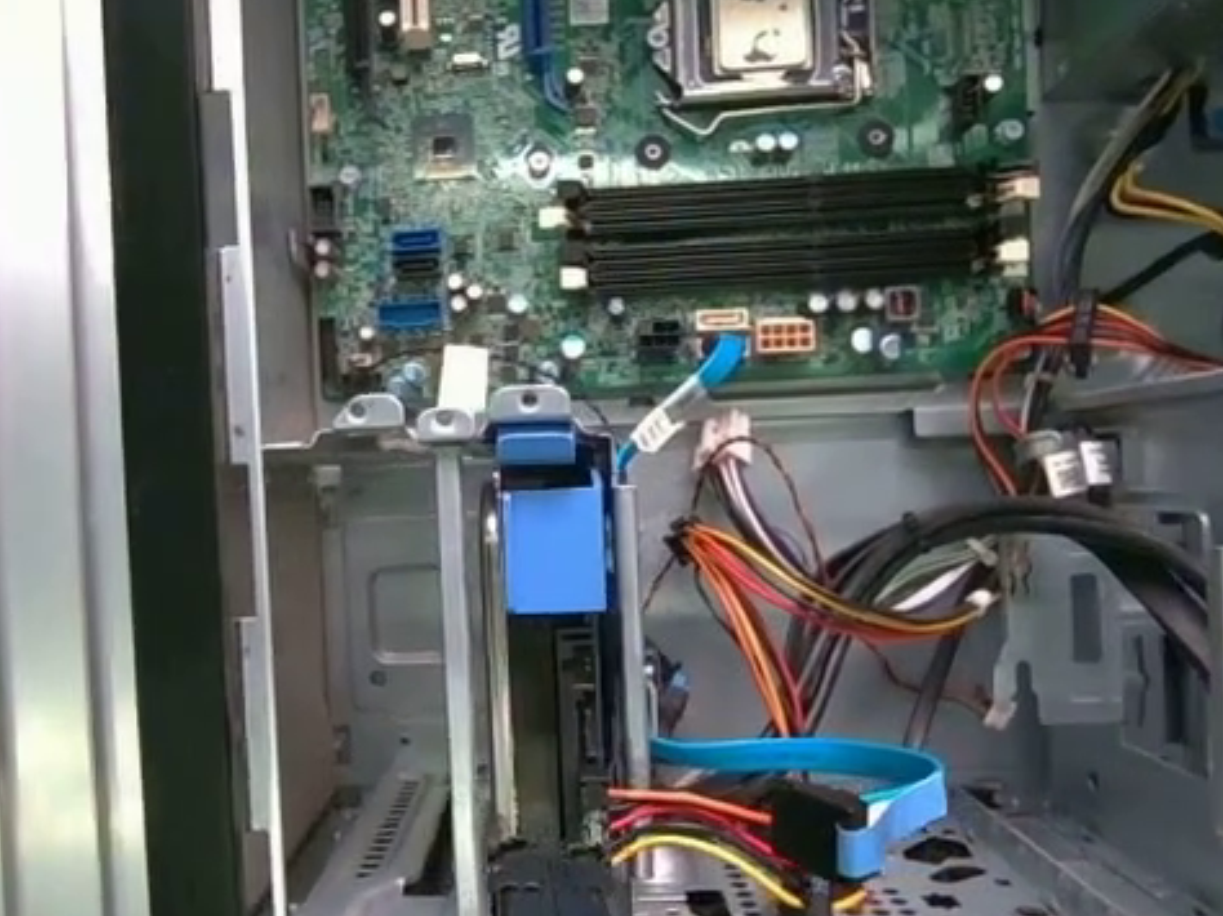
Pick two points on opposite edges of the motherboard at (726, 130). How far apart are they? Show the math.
Real size ≈ 24.7 cm
Edges: (311, 136), (1031, 127)
Size in the image = √((1031 - 311)² + (136 - 127)²) = 720 px
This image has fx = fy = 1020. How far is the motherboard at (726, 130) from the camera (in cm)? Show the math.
Depth = focal length · real size / size in the image = 1020 · 24.7 / 720 = 35.0 cm
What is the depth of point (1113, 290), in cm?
35.2
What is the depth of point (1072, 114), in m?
0.352
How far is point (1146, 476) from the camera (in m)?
0.287
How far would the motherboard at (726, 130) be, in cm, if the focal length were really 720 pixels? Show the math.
Depth = focal length · real size / size in the image = 720 · 24.7 / 720 = 24.7 cm
